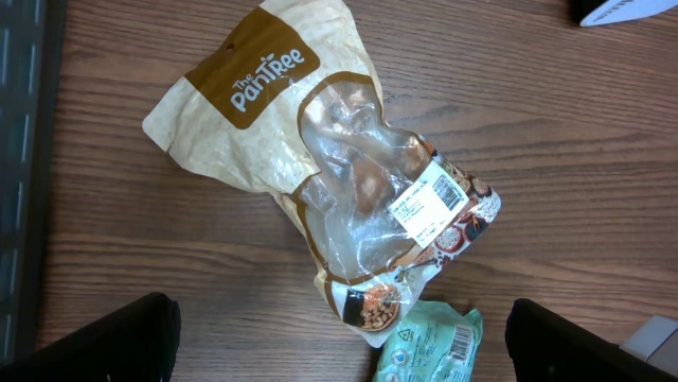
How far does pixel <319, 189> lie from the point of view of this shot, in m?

The depth is 0.213 m.

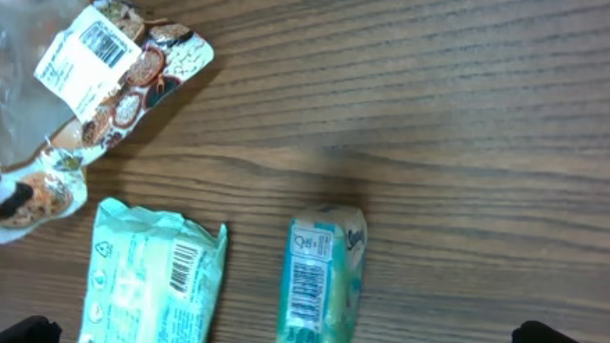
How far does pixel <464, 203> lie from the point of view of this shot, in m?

The depth is 0.223 m.

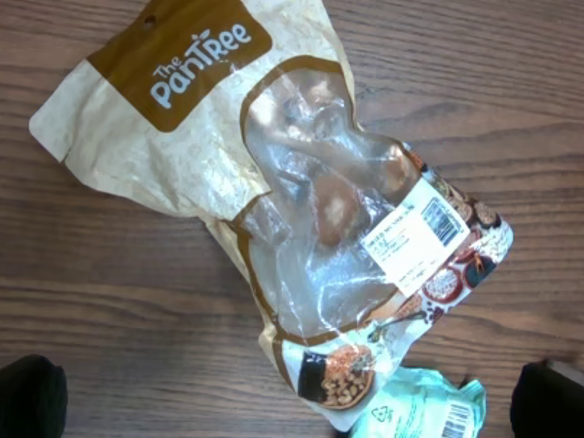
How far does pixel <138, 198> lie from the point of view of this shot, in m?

The depth is 0.220 m.

